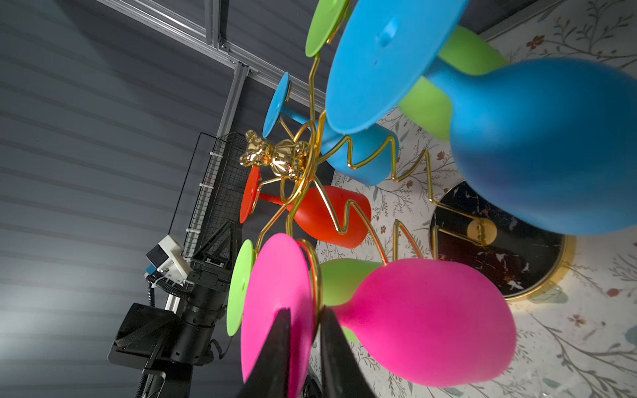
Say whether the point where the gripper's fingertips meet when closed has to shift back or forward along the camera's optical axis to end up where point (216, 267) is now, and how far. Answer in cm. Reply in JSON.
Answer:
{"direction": "forward", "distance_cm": 24.0}

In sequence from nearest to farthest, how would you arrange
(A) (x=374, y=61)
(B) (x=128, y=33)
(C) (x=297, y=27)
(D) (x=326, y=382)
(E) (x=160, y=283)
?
1. (D) (x=326, y=382)
2. (A) (x=374, y=61)
3. (E) (x=160, y=283)
4. (C) (x=297, y=27)
5. (B) (x=128, y=33)

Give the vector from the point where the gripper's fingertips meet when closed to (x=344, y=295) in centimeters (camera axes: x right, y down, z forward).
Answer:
(3.8, 4.4, 12.8)

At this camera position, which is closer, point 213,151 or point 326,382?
point 326,382

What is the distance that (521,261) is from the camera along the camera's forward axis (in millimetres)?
251

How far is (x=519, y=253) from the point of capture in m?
0.255

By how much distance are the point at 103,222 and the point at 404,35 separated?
0.753m

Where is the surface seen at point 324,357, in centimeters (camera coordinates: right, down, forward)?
(0.6, 4.8, 7.0)

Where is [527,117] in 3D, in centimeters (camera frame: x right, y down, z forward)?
(9.3, -3.0, 9.4)

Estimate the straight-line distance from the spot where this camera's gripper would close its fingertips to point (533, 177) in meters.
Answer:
0.118

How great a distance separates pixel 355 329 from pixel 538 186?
0.105m

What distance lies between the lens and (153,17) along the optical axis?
58.9 cm

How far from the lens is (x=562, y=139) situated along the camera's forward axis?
91 mm

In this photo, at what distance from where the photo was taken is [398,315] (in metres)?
0.106

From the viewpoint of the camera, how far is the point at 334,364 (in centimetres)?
6.4

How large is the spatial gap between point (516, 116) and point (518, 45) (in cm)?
37.3

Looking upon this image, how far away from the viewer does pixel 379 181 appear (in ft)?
0.970

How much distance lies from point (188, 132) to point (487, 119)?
2.296 ft

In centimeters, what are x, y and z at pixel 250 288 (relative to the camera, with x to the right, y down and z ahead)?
(-3.2, 5.0, 12.7)

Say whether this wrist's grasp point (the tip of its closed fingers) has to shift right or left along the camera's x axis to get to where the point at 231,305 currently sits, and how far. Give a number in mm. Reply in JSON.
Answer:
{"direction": "left", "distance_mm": 70}

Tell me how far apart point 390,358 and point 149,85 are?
764mm

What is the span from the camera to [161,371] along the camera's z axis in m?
0.328

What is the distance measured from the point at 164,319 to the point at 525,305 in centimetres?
47.0

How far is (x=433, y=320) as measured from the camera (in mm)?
106

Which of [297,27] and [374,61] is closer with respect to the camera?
[374,61]

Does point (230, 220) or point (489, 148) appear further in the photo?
point (230, 220)

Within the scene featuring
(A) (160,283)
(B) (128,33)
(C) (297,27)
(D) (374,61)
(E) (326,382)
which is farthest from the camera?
(B) (128,33)
